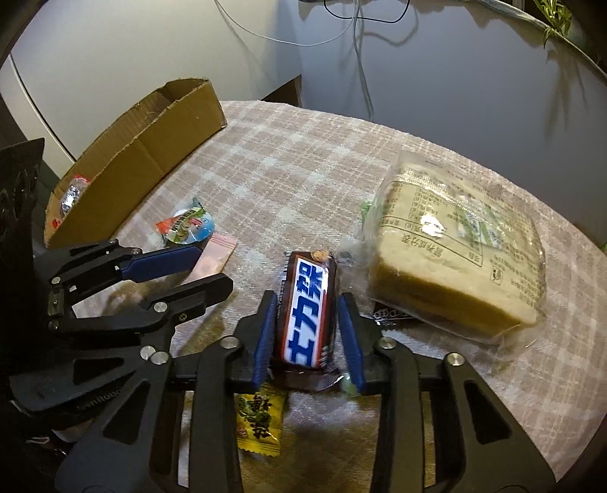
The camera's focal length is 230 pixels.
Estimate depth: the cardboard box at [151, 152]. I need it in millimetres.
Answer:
186 mm
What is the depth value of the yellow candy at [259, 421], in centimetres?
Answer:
9.1 cm
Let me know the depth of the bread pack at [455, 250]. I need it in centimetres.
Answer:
9.0 cm
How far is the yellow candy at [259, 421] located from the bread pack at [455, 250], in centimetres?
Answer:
12.7 cm
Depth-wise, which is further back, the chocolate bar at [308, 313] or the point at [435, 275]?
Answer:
the chocolate bar at [308, 313]
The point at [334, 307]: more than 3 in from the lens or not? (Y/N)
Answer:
Y
